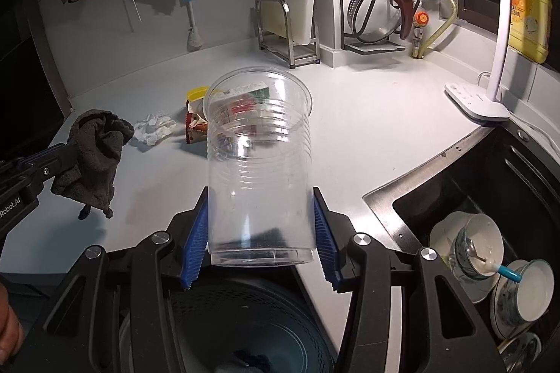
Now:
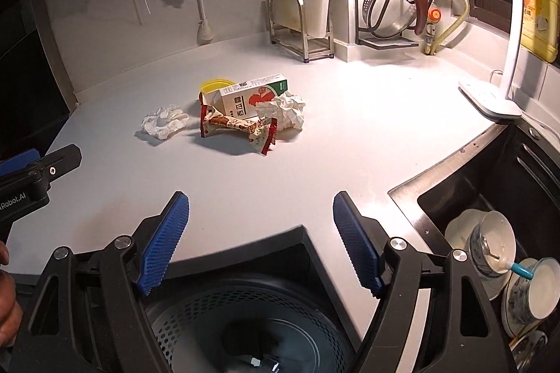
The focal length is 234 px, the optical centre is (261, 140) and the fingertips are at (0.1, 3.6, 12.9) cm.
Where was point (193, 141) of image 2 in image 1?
[180, 147]
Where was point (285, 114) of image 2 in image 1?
[265, 122]
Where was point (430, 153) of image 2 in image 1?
[409, 158]
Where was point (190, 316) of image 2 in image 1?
[178, 314]
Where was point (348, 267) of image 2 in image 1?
[317, 266]
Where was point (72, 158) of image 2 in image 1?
[67, 158]
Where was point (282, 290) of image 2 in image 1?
[262, 290]
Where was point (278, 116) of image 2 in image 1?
[258, 124]
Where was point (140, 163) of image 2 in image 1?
[131, 168]
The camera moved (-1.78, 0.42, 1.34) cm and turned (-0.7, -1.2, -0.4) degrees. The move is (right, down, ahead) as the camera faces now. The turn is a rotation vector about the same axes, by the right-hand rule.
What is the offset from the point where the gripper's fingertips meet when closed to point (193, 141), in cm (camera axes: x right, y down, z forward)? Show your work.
Same point in image 1: (180, 147)
Lens distortion: small
Corrected for the turn = (180, 147) rotated by (0.7, 1.2, 0.4) degrees = (185, 144)
Shift in x = 185 - 193 = -8 px, too small to triangulate
Depth by eye ~ 32.5 cm
Right of the camera ~ -9.6 cm
Down from the camera ~ 0.0 cm
Offset = (right, down, depth) - fingertips = (-9.6, 0.0, 32.5) - (0.1, 3.6, 12.9) = (-9.7, -3.6, 19.6) cm
If I closed now, would that point be between the fingertips? no
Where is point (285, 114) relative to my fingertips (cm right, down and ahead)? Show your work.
Same point in image 1: (265, 122)
Lens distortion: small
Corrected for the turn = (265, 122) rotated by (0.7, 1.2, 0.4) degrees = (270, 119)
Shift in x = 270 - 285 = -15 px
Pixels from centre = 270 - 261 = 9 px
Depth = (focal length * move right - pixels from centre * move ahead) / shift = (234 * (-1.78) - 9 * 1.34) / (-15) = (-416.52 - 12.06) / (-15) = -428.58 / (-15) = 28.6 cm
Right of the camera = (x - centre x) * depth / focal length = (285 - 261) * 28.6 / 234 = 2.9 cm
Down from the camera = (y - centre y) * depth / focal length = (114 - 140) * 28.6 / 234 = -3.2 cm
Offset = (right, down, depth) - fingertips = (2.9, -3.2, 28.6) - (0.1, 3.6, 12.9) = (2.8, -6.8, 15.7) cm
If I closed now, would that point be between the fingertips? no
